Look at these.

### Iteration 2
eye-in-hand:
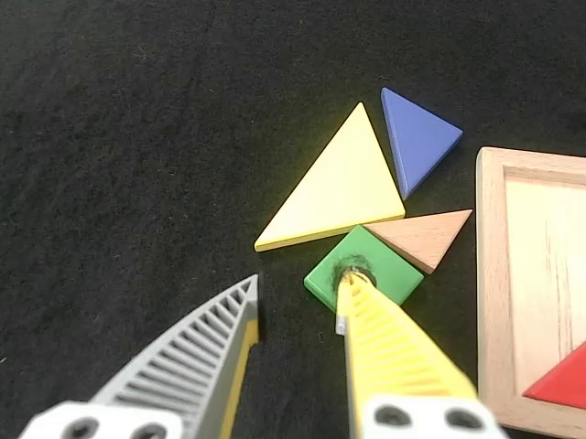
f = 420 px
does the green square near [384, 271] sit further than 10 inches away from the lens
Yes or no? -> No
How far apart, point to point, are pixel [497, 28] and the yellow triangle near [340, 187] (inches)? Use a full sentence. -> distance from pixel [497, 28] to the yellow triangle near [340, 187] is roughly 5.8 inches
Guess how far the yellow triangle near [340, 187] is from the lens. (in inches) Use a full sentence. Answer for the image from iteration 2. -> The range from the camera to the yellow triangle near [340, 187] is 7.4 inches.
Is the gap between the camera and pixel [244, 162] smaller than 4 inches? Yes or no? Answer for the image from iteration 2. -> No

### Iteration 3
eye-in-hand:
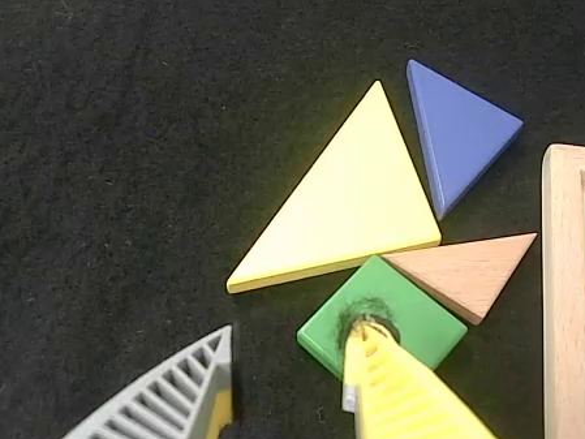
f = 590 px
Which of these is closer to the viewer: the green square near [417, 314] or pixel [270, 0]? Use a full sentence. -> Looking at the green square near [417, 314] and pixel [270, 0], the camera sits closer to the green square near [417, 314].

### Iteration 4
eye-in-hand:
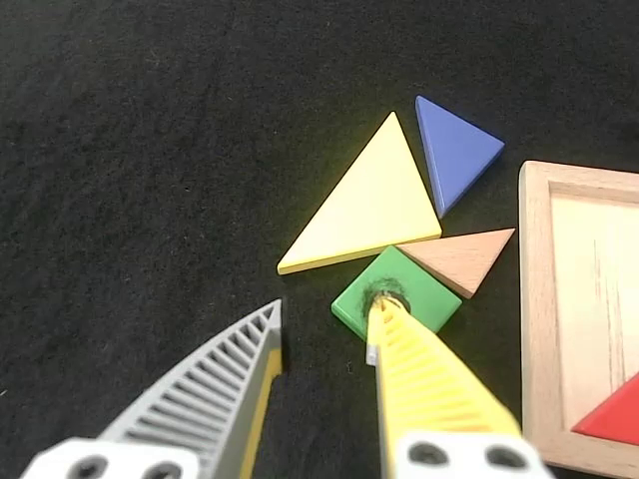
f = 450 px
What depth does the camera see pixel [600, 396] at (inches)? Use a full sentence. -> From the lens, pixel [600, 396] is about 6.2 inches away.
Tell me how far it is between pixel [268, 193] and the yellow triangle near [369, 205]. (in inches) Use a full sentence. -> Pixel [268, 193] and the yellow triangle near [369, 205] sit about 1.8 inches from each other.
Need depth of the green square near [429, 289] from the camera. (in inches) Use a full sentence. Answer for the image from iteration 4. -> The distance between the lens and the green square near [429, 289] is 6.7 inches.
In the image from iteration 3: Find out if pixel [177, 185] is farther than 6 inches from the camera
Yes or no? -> Yes
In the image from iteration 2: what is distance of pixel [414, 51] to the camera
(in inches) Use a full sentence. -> Looking through the camera, pixel [414, 51] is about 9.3 inches away.
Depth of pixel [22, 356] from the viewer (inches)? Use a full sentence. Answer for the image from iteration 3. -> In camera coordinates, pixel [22, 356] has a depth of 6.9 inches.
